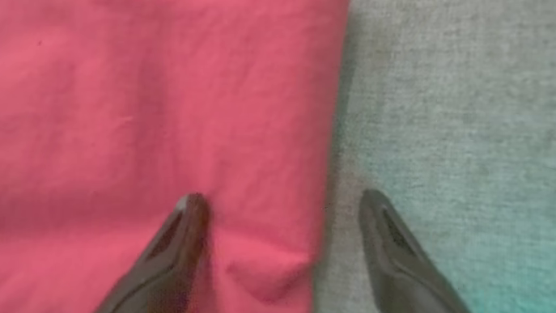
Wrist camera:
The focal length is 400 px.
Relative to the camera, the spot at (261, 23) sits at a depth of 10 cm.
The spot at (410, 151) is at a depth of 9 cm.
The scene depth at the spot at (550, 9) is 10 cm.
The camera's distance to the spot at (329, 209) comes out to 10 cm.
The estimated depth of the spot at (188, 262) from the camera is 9 cm.
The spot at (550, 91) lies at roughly 9 cm from the camera.
